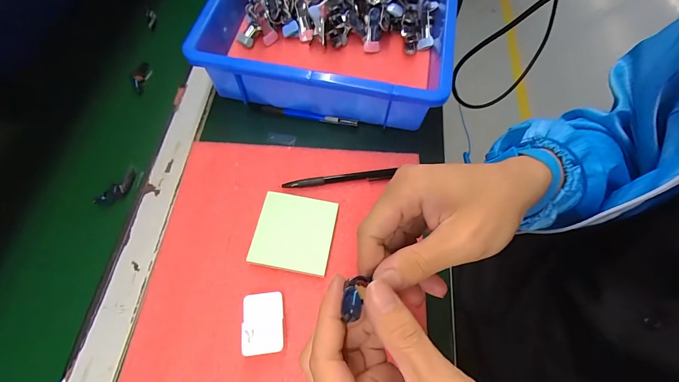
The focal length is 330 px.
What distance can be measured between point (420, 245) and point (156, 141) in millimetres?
885

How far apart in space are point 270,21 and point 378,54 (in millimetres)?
151

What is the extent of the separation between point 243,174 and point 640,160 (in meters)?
0.376

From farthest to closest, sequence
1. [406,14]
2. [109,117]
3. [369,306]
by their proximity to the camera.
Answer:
[109,117] → [406,14] → [369,306]

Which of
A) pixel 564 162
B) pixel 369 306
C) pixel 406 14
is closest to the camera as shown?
pixel 369 306

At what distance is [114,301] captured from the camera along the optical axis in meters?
0.317

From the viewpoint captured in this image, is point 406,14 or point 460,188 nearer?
point 460,188

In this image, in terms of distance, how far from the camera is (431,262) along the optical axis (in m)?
0.195

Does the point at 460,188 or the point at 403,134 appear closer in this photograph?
the point at 460,188

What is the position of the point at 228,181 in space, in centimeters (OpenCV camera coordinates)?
(-12.3, -1.1, 36.3)

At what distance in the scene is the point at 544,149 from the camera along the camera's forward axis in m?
0.251

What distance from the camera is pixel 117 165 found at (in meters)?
0.880

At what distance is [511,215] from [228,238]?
25.9 cm

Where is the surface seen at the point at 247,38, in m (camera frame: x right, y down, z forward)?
(-0.120, -0.201, 0.430)

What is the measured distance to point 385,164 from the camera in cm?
37.5

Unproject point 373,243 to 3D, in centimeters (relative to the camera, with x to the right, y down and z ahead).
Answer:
(2.1, 3.3, 20.6)

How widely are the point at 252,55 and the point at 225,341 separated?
1.136 ft

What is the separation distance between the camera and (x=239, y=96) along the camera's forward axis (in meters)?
0.411

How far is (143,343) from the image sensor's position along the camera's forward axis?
11.48 inches

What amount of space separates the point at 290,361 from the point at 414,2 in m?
0.449

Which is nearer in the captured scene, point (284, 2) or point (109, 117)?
point (284, 2)

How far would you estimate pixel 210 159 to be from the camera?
37.8cm

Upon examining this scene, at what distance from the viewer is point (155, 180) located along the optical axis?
372mm
